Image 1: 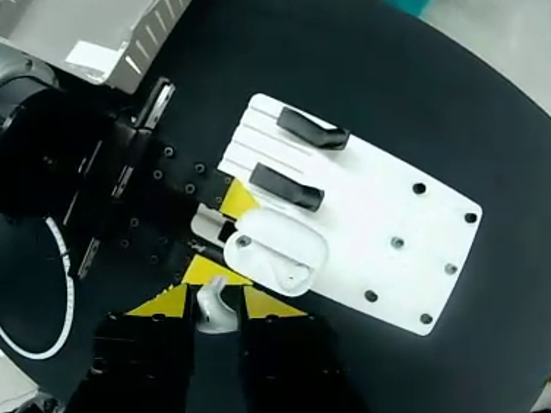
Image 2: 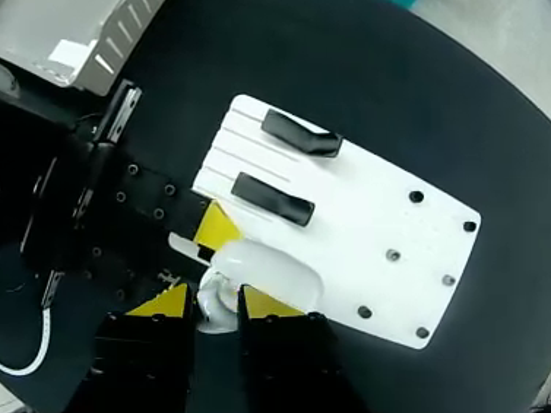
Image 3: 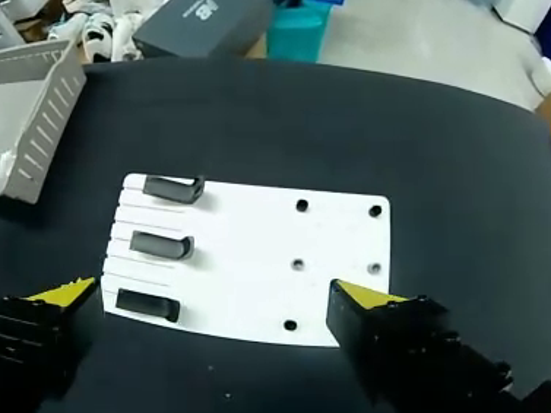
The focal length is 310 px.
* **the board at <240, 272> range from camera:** 30 cm
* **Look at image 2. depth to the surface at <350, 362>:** 29 cm
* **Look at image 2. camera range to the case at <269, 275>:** 11 cm
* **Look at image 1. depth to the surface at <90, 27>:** 31 cm
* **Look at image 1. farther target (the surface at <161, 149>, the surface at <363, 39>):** the surface at <363, 39>
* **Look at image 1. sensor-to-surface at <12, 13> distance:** 29 cm
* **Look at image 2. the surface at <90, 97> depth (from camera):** 28 cm
